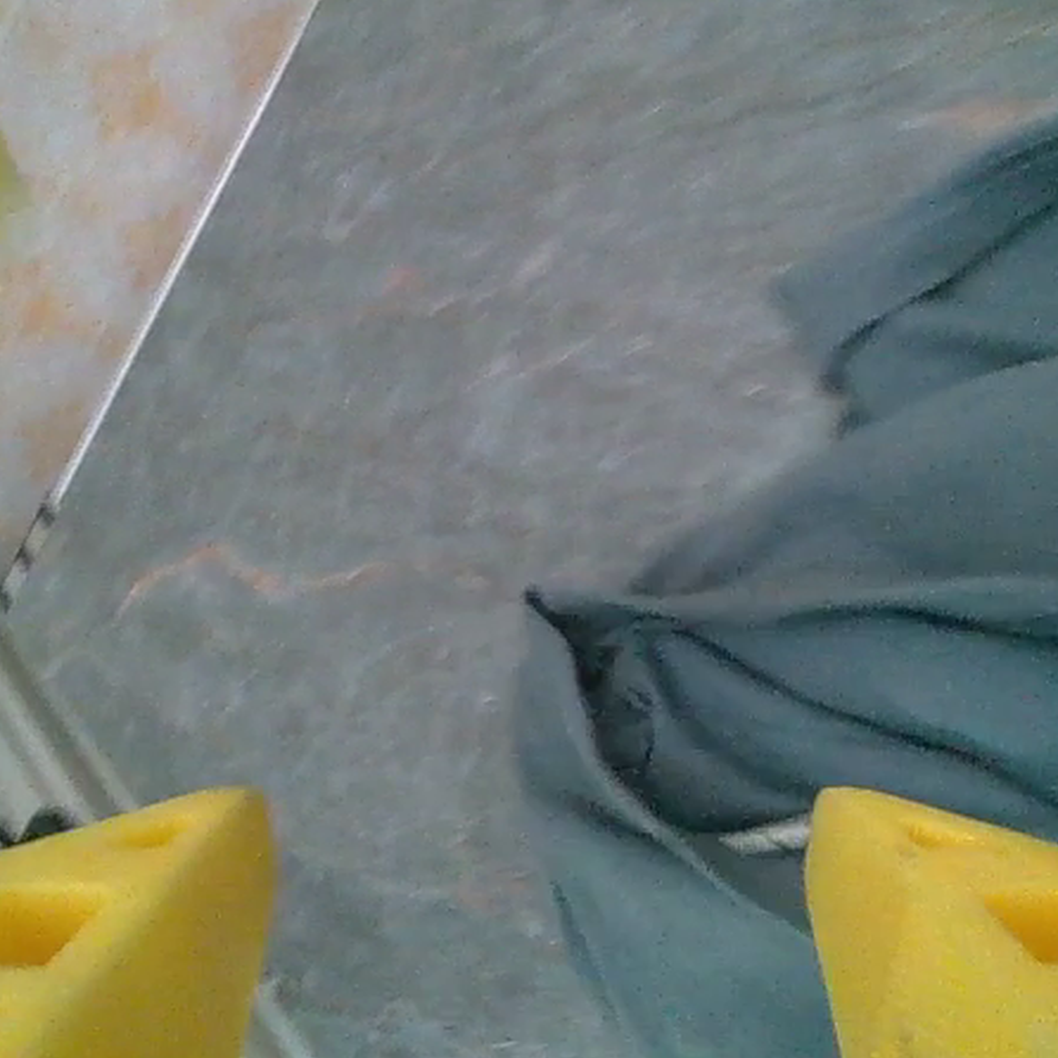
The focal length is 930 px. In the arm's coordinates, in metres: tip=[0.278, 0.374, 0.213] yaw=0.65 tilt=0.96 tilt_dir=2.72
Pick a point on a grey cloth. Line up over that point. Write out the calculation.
Grey cloth: at (1006, 610)
Where the gripper would land: (951, 820)
Offset right in the image ≈ 0.030 m
Offset up in the image ≈ 0.041 m
Image right, in the arm's axes = (cos(yaw), sin(yaw)) = (cos(0.65), sin(0.65)) = (0.796, 0.605)
Image up, in the arm's axes = (-sin(yaw), cos(yaw)) = (-0.605, 0.796)
Move = offset right × image right + offset up × image up = 0.030 × (0.796, 0.605) + 0.041 × (-0.605, 0.796) = (-0.001, 0.051) m
New position = tip + move = (0.278, 0.374) + (-0.001, 0.051) = (0.277, 0.425) m
Length of the move = √((-0.001)² + 0.051²) = 0.051 m
Lined up before moving (within 0.02 m)? 0.051 ≥ 0.02, so no
